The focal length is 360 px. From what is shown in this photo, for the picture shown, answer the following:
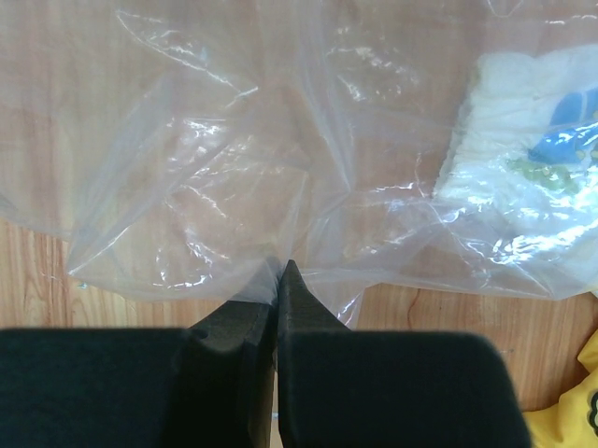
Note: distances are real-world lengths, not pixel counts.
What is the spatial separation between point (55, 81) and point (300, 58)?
113 millimetres

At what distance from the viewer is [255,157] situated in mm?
176

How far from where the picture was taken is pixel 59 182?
171 mm

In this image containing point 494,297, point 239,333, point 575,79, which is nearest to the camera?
point 239,333

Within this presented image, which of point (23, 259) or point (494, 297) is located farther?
point (494, 297)

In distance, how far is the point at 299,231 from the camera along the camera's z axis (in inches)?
7.17

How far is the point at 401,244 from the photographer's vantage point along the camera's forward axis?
18.7 cm

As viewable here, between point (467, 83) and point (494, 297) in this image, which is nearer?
point (467, 83)

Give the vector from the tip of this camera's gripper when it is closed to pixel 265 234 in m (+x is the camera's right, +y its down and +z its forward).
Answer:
(-0.009, -0.013, 0.033)

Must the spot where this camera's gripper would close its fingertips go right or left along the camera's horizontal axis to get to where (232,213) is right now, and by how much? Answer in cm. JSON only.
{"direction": "left", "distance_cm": 2.5}

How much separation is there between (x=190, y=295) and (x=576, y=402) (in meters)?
0.211

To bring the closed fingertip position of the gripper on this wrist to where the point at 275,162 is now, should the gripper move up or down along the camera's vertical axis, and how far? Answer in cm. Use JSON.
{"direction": "up", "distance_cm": 4.8}

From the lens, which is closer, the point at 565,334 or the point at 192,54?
the point at 192,54

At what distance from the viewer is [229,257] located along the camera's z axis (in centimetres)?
18.2

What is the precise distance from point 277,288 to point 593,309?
0.667 ft

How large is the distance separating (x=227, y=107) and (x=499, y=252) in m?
0.156

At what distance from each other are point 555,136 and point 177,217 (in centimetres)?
18.3

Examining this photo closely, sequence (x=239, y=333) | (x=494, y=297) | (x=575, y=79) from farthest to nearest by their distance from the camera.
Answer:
(x=494, y=297)
(x=575, y=79)
(x=239, y=333)

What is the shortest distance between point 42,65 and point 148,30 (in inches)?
1.97

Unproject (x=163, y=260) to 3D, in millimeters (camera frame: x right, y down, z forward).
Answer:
(-66, 20, 181)

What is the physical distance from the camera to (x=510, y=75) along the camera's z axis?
0.537 feet

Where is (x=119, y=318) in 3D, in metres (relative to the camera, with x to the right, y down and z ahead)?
(-0.090, 0.050, 0.184)

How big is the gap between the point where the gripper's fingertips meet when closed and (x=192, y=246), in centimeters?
5.6

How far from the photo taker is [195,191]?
0.178 metres

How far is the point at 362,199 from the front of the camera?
18.3cm

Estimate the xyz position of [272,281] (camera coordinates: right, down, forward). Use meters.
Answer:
(-0.008, 0.019, 0.117)

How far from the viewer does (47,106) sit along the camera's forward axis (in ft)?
0.541
